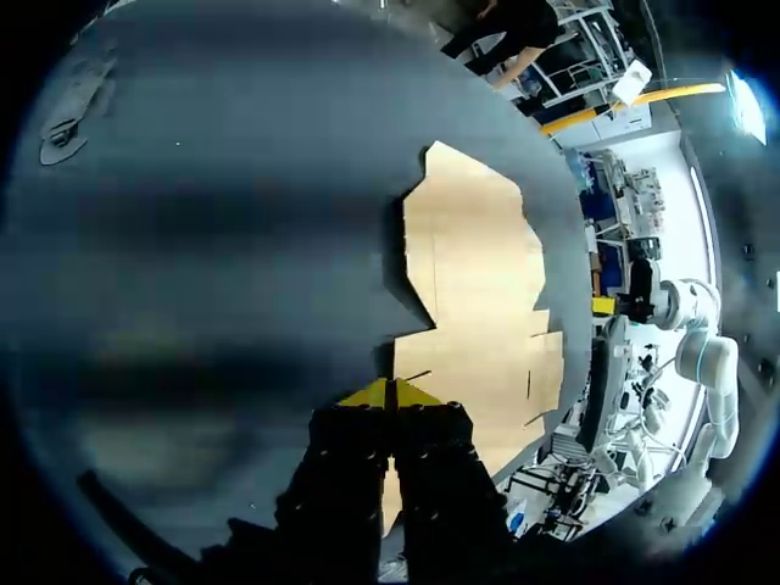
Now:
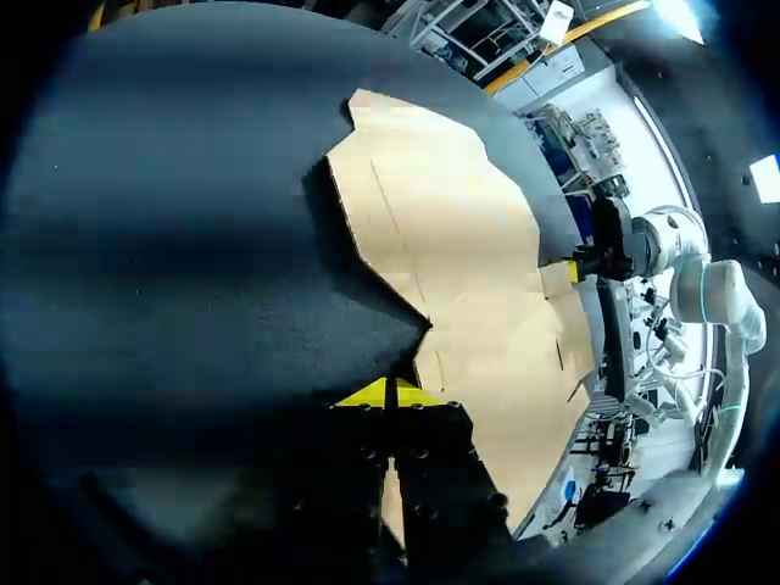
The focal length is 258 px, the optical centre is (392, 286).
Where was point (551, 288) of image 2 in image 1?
[539, 329]
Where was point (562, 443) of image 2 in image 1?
[510, 456]
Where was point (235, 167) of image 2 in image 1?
[341, 194]
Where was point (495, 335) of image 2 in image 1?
[479, 351]
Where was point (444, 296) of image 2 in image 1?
[452, 314]
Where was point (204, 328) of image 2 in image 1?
[305, 298]
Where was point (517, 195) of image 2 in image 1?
[537, 246]
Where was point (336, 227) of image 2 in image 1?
[397, 253]
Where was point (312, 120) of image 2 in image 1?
[397, 163]
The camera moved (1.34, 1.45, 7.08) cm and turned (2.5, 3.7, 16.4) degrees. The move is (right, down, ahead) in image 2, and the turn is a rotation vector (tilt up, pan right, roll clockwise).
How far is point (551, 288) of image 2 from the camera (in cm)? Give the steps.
In image 1: (539, 329)
Lens distortion: too large to triangulate
Depth by eye ≈ 27.1 cm
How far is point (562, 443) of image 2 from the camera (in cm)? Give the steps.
In image 1: (510, 456)
Lens distortion: too large to triangulate
Depth by eye ≈ 21.2 cm
